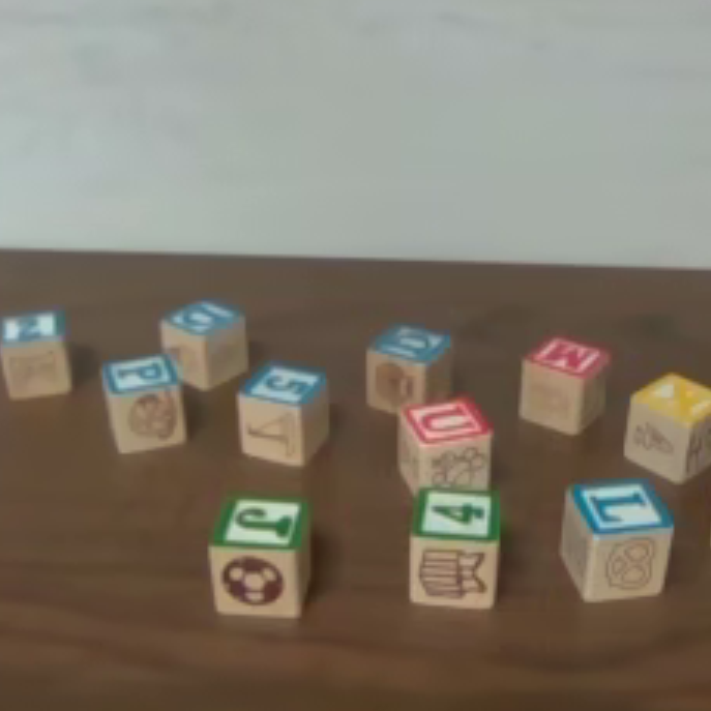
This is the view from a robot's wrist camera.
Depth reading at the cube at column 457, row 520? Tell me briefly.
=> The camera sees the cube at column 457, row 520 at a depth of 0.35m.
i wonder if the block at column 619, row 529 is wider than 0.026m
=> yes
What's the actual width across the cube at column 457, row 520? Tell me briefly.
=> Width-wise, the cube at column 457, row 520 comes in at 0.03m.
